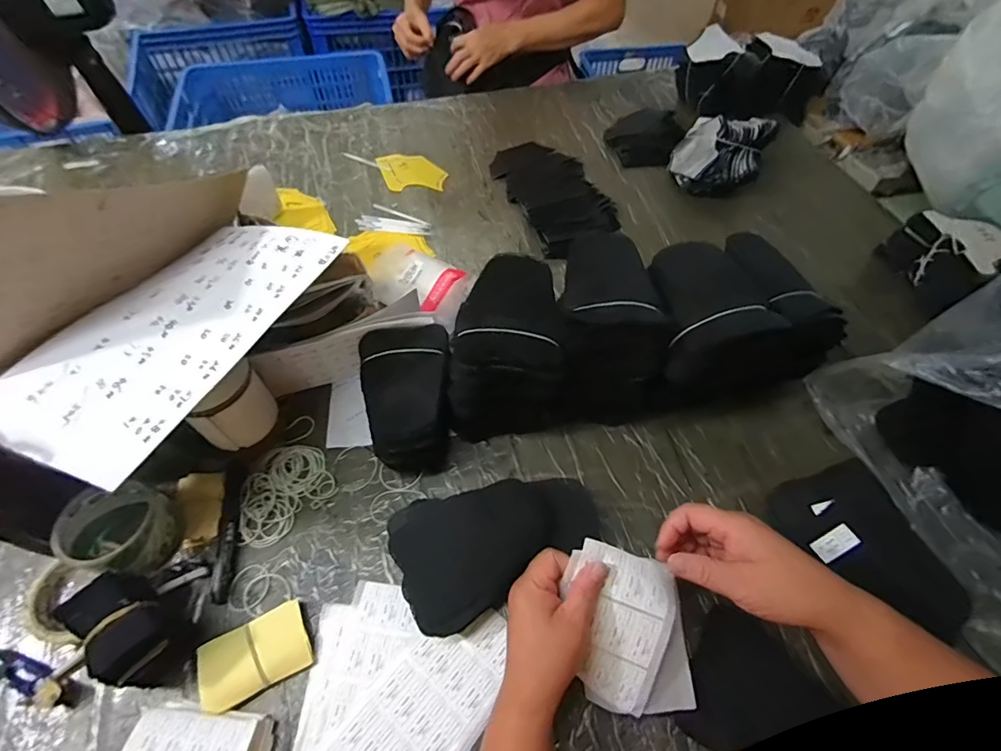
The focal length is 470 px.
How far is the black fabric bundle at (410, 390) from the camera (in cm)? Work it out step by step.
Edges: (403, 326), (409, 474)
Real size across the line of sight ≈ 17.5 cm
Apparent size = sqrt((409 - 403)^2 + (474 - 326)^2) = 148 px
Distance = focal length * real size / apparent size = 470 * 17.5 / 148 = 55.6 cm
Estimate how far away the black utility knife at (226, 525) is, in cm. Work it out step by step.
Edges: (238, 463), (218, 605)
Real size across the line of sight ≈ 15.3 cm
Apparent size = sqrt((238 - 218)^2 + (605 - 463)^2) = 143 px
Distance = focal length * real size / apparent size = 470 * 15.3 / 143 = 50.3 cm
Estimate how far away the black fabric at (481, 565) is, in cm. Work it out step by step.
Edges: (400, 583), (599, 516)
Real size across the line of sight ≈ 21.6 cm
Apparent size = sqrt((599 - 400)^2 + (583 - 516)^2) = 210 px
Distance = focal length * real size / apparent size = 470 * 21.6 / 210 = 48.3 cm
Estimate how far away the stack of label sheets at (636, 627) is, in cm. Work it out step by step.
Edges: (608, 543), (636, 717)
Real size across the line of sight ≈ 14.9 cm
Apparent size = sqrt((636 - 608)^2 + (717 - 543)^2) = 176 px
Distance = focal length * real size / apparent size = 470 * 14.9 / 176 = 39.8 cm
